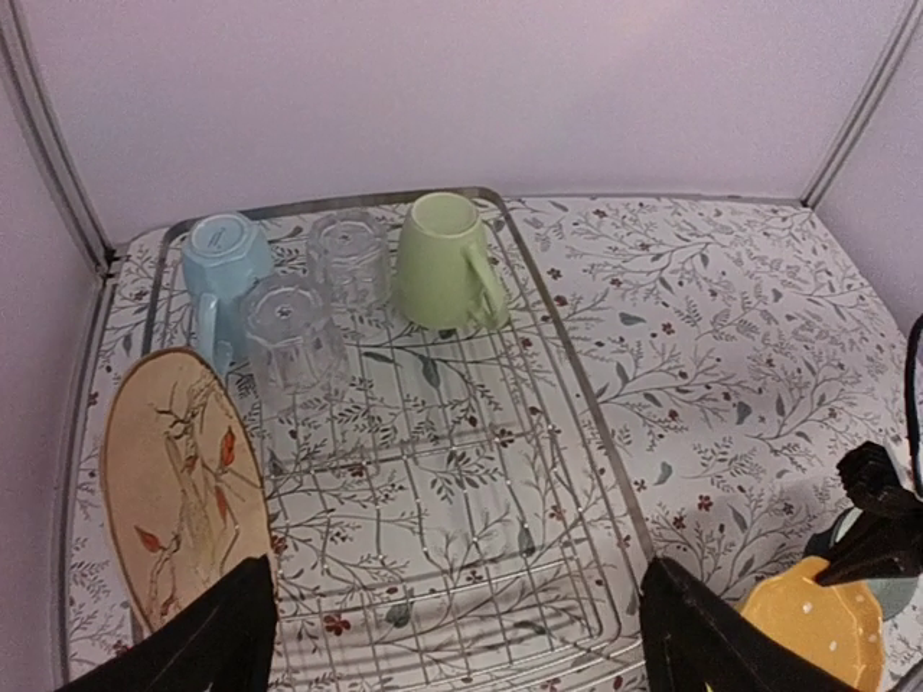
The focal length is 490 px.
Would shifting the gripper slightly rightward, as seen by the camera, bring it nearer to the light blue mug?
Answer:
No.
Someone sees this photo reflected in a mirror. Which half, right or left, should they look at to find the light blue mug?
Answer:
Right.
